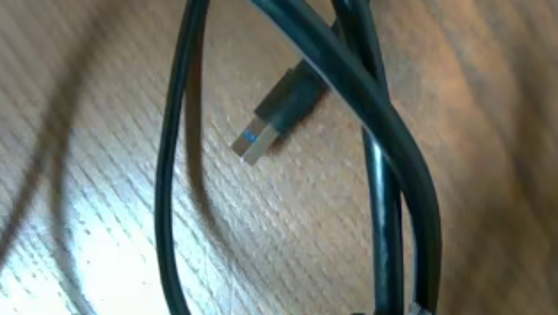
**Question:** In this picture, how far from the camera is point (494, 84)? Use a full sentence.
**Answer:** Relative to the camera, point (494, 84) sits at a depth of 172 mm.

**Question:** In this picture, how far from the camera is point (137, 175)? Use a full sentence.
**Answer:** Relative to the camera, point (137, 175) sits at a depth of 181 mm.

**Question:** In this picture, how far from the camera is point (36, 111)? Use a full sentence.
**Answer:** Relative to the camera, point (36, 111) sits at a depth of 184 mm.

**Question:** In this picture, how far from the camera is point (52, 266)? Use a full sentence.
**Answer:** Relative to the camera, point (52, 266) sits at a depth of 183 mm.

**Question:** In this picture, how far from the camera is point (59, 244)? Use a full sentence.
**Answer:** Relative to the camera, point (59, 244) sits at a depth of 183 mm.

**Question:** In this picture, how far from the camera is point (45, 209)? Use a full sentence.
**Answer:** Relative to the camera, point (45, 209) sits at a depth of 184 mm.

